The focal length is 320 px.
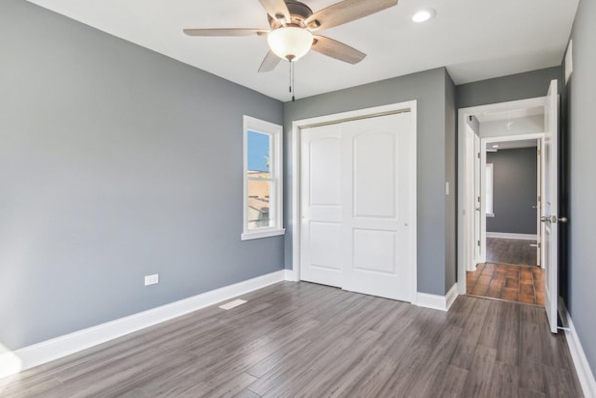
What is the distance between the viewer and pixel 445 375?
220cm

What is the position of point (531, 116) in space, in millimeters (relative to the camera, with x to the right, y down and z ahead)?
(4139, -1461, 5649)

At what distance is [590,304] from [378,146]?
246 centimetres

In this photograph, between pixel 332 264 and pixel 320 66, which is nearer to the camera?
pixel 320 66

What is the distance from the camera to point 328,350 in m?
2.56

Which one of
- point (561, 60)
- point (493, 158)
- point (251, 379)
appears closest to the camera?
point (251, 379)

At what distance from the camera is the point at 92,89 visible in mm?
2627

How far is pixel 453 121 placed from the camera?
3809 millimetres

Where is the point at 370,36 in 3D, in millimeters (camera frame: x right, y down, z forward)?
(629, -1411, 2763)

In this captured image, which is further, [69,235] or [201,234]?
[201,234]

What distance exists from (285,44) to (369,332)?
2460mm

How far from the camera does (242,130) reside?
400 cm

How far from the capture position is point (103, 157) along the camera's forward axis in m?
2.70

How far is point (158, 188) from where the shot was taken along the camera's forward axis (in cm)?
310

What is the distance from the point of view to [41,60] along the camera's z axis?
2357 mm

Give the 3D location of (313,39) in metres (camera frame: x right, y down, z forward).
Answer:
(0.10, -1.07, 2.14)

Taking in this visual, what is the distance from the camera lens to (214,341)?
271 cm

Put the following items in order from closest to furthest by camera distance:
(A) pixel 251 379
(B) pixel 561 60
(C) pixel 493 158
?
(A) pixel 251 379
(B) pixel 561 60
(C) pixel 493 158

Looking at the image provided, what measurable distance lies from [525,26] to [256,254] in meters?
3.60

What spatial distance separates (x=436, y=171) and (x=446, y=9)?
1619 millimetres

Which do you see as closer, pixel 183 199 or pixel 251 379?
pixel 251 379

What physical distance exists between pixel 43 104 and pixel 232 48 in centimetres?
159

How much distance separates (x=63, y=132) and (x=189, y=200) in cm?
126
